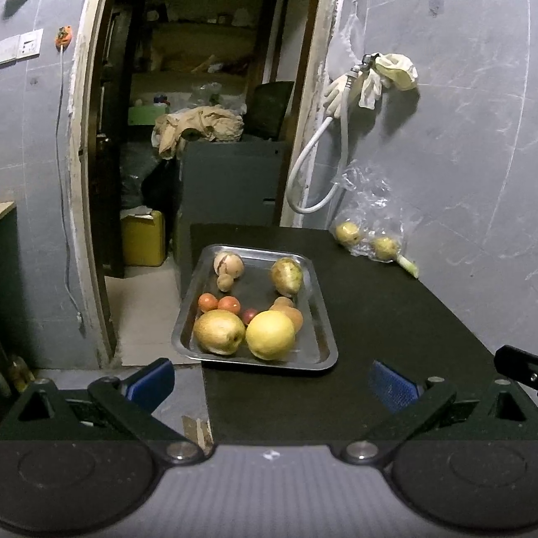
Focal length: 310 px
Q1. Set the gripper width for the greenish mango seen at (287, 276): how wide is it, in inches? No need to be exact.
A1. Close to 2 inches.

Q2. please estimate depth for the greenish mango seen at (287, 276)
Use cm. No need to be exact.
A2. The camera is 48 centimeters from the greenish mango seen at (287, 276).

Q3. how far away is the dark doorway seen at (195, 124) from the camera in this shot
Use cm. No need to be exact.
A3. Depth: 140 centimeters.

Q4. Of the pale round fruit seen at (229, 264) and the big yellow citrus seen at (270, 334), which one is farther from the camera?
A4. The pale round fruit is more distant.

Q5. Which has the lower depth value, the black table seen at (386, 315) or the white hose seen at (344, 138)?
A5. Looks like the black table.

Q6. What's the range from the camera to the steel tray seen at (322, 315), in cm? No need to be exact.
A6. Maybe 45 centimeters.

